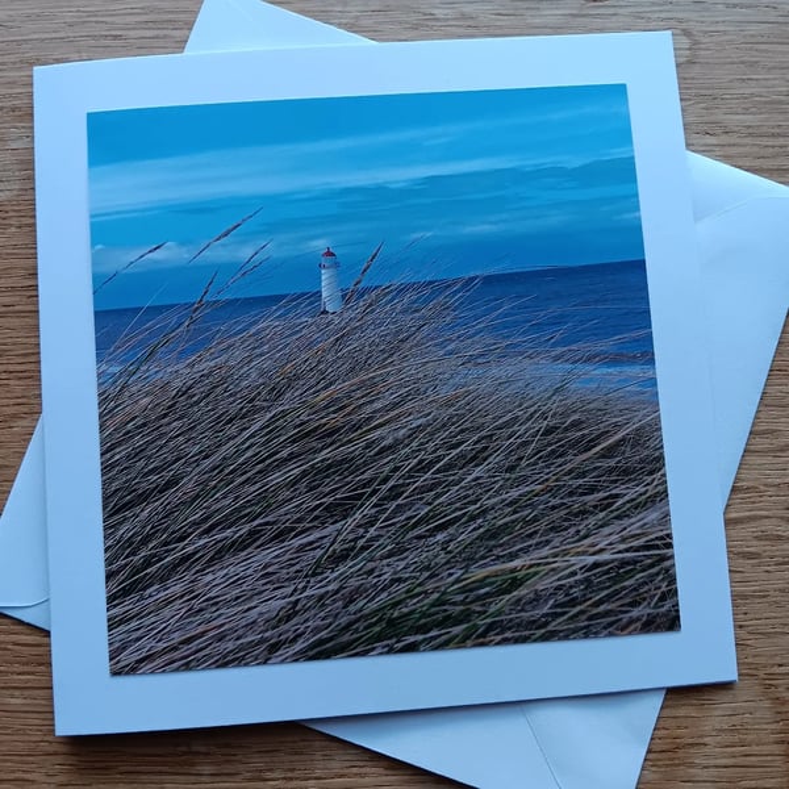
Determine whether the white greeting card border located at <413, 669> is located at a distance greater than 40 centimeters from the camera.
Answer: No.
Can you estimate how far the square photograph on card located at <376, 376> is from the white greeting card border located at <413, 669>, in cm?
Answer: 6.6 centimeters.
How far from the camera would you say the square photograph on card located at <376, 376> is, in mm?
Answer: 301 millimeters.
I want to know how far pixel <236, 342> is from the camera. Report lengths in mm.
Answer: 300 millimeters.
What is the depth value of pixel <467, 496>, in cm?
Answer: 29.6 centimeters.
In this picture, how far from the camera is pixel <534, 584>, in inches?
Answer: 11.6 inches.
